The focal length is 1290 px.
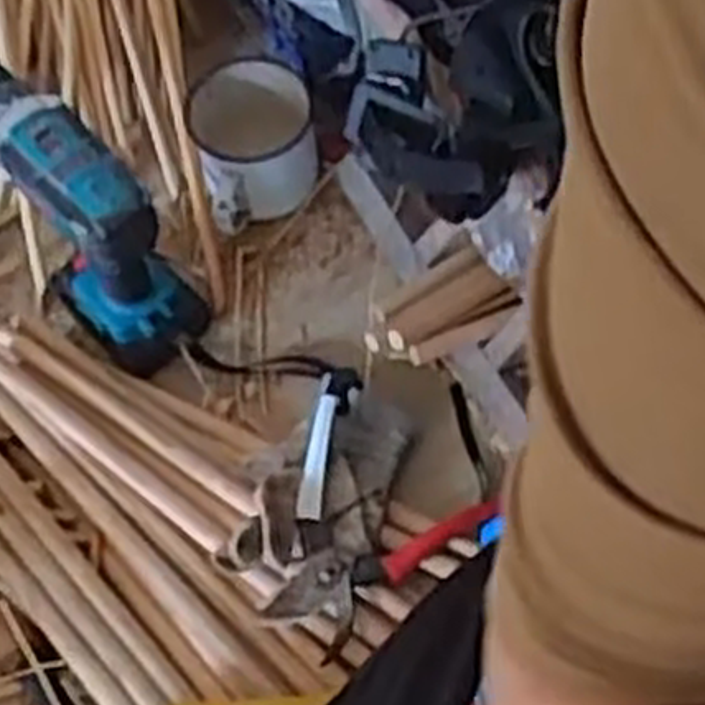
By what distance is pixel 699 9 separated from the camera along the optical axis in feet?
0.656

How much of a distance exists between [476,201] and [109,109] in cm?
44.1

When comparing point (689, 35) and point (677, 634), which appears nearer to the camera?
point (689, 35)

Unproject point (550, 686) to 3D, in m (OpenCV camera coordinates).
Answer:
(0.051, 0.084, 0.330)

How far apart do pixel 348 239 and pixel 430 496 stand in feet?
0.704

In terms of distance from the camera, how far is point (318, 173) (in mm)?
983

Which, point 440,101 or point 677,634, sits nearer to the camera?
point 677,634

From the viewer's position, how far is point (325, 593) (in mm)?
841

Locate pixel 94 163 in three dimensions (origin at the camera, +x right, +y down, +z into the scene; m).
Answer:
(-0.155, -0.115, 0.796)

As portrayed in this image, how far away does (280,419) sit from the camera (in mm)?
947

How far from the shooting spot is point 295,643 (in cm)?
83.5

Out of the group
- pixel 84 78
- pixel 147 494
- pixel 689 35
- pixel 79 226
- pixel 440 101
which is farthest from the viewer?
pixel 84 78

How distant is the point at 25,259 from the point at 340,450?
0.289m

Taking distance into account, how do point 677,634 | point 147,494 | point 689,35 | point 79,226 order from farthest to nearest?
point 147,494
point 79,226
point 677,634
point 689,35

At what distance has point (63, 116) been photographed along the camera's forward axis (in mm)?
814

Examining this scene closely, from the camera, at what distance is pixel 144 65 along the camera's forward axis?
1004 mm

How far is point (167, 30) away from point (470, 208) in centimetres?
36.4

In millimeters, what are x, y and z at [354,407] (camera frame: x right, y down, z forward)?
(2, 38, 910)

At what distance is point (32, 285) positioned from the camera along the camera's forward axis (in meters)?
0.989

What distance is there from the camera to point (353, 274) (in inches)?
38.51

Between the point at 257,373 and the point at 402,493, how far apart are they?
13.9 centimetres

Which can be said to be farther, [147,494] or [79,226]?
[147,494]

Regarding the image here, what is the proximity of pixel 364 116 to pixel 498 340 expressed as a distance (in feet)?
0.848
